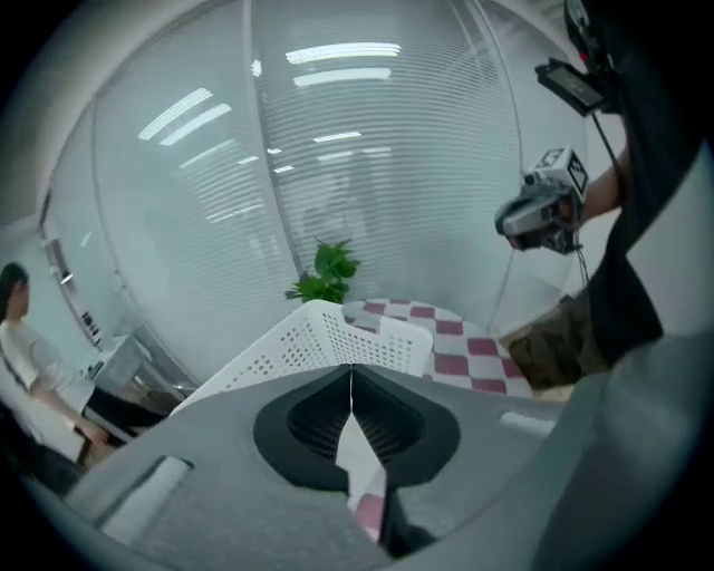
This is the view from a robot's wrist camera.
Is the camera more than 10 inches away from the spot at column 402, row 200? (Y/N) Y
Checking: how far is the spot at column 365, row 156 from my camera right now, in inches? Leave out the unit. 18.9
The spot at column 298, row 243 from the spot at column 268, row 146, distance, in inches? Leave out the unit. 13.6
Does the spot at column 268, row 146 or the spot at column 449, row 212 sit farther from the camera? spot at column 449, row 212
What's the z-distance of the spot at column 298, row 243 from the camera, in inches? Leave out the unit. 22.8
